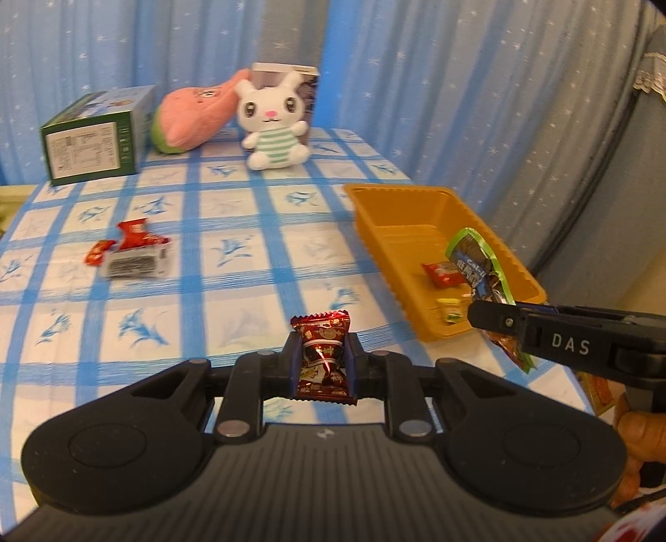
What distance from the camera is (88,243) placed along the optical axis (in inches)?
13.98

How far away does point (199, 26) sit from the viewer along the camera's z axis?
1.980 feet

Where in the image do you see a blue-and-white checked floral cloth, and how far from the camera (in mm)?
[233,267], 386 mm

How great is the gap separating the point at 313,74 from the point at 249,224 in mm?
351

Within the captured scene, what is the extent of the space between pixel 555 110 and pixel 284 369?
128.2 centimetres

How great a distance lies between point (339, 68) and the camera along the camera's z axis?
75.3 cm

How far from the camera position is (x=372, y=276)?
0.420m

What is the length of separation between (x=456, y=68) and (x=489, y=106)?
0.711ft

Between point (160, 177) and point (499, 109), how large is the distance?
3.330 ft

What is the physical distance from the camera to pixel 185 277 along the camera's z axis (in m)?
0.358

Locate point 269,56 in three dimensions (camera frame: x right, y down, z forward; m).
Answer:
(-0.139, -0.522, 0.652)

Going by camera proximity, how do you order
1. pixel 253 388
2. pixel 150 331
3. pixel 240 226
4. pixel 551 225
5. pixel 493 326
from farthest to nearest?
pixel 551 225
pixel 240 226
pixel 150 331
pixel 493 326
pixel 253 388

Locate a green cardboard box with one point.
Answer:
(93, 143)

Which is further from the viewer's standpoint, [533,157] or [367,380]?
[533,157]

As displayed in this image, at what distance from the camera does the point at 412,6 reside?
0.582 meters

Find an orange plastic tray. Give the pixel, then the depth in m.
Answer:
(421, 200), 0.510 m

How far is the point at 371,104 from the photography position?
81.5 centimetres

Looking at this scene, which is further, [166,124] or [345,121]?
[345,121]

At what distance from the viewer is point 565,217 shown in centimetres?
102.5

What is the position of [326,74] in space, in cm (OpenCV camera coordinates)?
(0.4, -53.3, 76.0)
